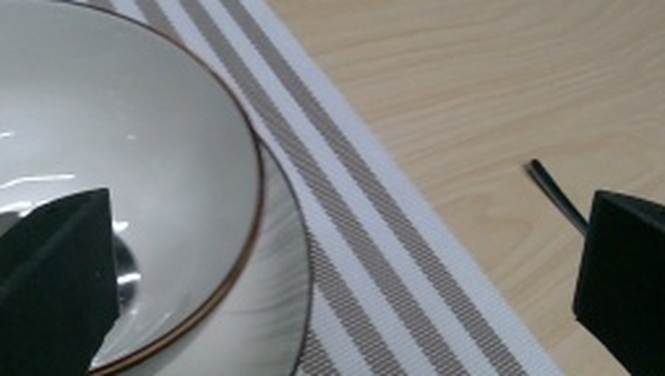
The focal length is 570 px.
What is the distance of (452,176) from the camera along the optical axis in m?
0.279

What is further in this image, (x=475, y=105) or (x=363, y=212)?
(x=475, y=105)

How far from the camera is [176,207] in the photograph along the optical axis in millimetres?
177

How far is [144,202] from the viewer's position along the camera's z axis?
0.596ft

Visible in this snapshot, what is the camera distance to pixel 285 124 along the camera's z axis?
26.6cm

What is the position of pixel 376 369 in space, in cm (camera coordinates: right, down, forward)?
(1.6, 6.5, 20.5)

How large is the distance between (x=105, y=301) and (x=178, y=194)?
8.8 cm

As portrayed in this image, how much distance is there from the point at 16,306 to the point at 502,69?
0.331 m

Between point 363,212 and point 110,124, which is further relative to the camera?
point 363,212

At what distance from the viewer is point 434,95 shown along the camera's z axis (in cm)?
31.4

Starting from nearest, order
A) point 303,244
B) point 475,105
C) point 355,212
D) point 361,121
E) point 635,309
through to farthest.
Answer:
1. point 635,309
2. point 303,244
3. point 355,212
4. point 361,121
5. point 475,105

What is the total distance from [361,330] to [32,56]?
14.5 centimetres

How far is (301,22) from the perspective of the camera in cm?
31.8

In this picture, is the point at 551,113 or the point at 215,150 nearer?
the point at 215,150

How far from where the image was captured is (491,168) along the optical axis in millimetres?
292

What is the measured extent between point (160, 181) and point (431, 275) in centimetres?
12.0

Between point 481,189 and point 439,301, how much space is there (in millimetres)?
72

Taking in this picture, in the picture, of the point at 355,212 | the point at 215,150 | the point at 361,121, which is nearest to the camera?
the point at 215,150

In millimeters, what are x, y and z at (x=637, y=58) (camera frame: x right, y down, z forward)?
(216, -92, 413)

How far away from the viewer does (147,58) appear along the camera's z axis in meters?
0.167

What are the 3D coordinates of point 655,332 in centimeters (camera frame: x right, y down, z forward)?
(4.6, 2.1, 8.4)

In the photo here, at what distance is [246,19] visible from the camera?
30.6 centimetres

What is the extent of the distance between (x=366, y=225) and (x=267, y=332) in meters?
0.079
